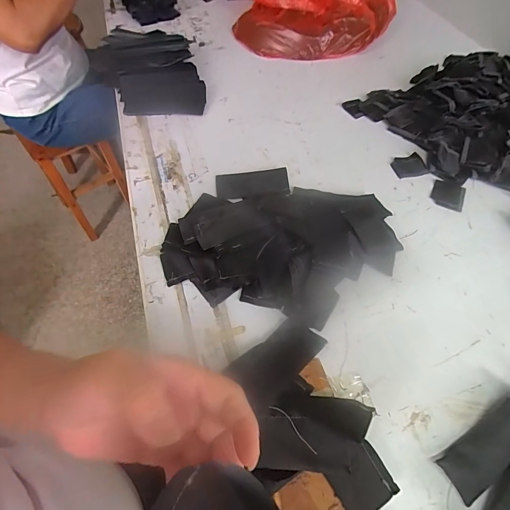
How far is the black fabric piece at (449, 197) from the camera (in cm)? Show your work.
Edges: (432, 189), (464, 199)
True size ~ 5.4 cm
Size in the image = sqrt((464 - 432)**2 + (199 - 189)**2) = 34 px
Focal length ~ 320 px
Distance from the camera = focal length * true size / size in the image = 320 * 5.4 / 34 = 50.8 cm
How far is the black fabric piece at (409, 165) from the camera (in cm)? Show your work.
Edges: (393, 171), (424, 162)
True size ~ 5.5 cm
Size in the image = sqrt((424 - 393)**2 + (171 - 162)**2) = 32 px
Distance from the camera = focal length * true size / size in the image = 320 * 5.5 / 32 = 55.0 cm
